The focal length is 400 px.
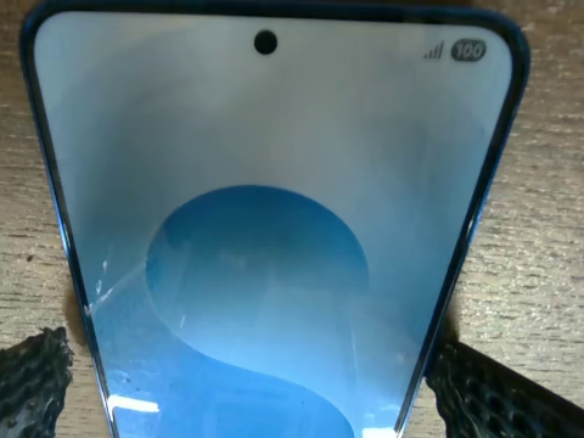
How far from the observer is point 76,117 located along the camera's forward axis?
6.7cm

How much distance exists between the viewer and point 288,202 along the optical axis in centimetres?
7.6

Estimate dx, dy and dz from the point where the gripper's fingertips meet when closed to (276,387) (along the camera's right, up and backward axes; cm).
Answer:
(0.5, -0.9, -0.6)

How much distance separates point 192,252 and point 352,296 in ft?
0.12

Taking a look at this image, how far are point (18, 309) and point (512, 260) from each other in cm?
11.8

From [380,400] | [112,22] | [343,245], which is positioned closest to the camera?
[112,22]

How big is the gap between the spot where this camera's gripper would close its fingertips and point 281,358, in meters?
0.007

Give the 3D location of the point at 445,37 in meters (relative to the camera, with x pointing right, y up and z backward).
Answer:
(0.024, 0.029, -0.065)

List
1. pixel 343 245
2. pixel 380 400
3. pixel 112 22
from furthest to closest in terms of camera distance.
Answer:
pixel 380 400 > pixel 343 245 > pixel 112 22

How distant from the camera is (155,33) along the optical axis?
61 millimetres

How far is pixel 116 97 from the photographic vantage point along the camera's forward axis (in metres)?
0.07

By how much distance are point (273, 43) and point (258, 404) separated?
3.43 inches

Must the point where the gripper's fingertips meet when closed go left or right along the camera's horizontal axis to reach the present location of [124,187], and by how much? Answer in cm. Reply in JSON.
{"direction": "left", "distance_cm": 2.3}

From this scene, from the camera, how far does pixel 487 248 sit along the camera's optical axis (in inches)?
3.45

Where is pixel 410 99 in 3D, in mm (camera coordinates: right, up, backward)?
(20, 20, -69)

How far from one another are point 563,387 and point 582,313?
2.6 cm

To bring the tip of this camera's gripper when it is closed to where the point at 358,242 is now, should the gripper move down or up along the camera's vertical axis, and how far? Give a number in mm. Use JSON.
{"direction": "up", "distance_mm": 29}

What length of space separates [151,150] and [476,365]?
0.260 feet

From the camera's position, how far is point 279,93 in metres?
0.07

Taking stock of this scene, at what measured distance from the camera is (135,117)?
0.07m

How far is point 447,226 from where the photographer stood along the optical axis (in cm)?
8.2

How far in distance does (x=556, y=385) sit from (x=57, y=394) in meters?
0.13

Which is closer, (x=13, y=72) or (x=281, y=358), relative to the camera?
(x=13, y=72)

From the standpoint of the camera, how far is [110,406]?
10.4 centimetres

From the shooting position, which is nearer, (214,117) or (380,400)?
(214,117)

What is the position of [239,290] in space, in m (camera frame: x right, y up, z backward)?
(-0.012, -0.015, -0.085)

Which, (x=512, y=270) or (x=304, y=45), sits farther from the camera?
(x=512, y=270)
